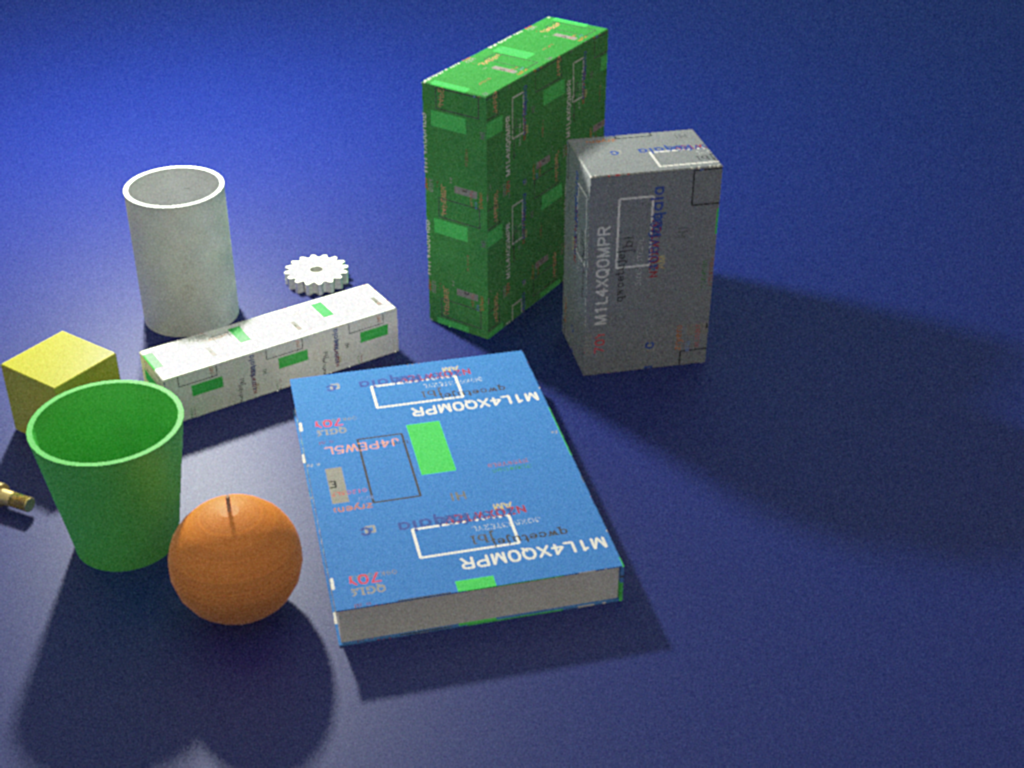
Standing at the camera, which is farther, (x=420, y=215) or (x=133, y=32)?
(x=133, y=32)

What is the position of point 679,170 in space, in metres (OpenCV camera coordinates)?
(0.114, -0.145, 0.950)

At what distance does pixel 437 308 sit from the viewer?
3.551 ft

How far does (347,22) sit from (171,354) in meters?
0.829

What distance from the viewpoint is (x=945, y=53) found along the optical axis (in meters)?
1.606

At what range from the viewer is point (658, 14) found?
5.647ft

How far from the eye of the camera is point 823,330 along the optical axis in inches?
42.57

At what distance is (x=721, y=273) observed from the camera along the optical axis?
1.159 meters

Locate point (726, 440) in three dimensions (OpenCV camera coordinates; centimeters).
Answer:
(14.7, 3.9, 95.7)

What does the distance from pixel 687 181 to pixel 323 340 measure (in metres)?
0.283

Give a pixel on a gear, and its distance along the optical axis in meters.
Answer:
(316,275), 1.133 meters

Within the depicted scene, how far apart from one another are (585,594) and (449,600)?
0.081 metres

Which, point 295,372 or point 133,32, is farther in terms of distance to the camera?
point 133,32

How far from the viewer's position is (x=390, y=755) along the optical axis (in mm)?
720

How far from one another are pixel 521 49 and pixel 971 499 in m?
0.457

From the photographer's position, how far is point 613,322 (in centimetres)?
100.5

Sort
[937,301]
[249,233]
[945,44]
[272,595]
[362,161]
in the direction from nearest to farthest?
[272,595] → [937,301] → [249,233] → [362,161] → [945,44]

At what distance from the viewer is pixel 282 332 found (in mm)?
1003
